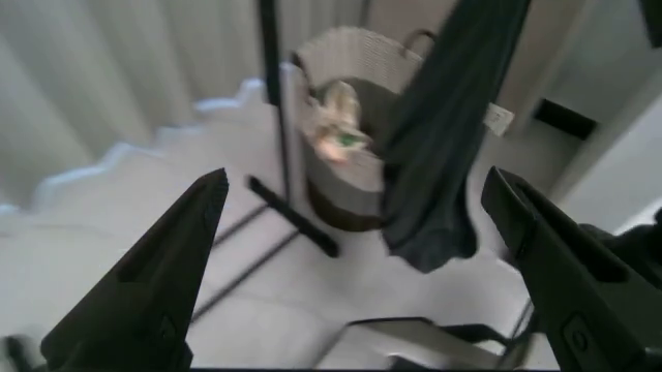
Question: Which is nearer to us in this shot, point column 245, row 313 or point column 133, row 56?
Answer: point column 245, row 313

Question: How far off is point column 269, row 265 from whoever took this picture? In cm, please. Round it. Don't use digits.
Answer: ninety-seven centimetres

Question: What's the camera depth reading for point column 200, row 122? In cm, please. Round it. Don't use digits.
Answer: one hundred thirty-two centimetres

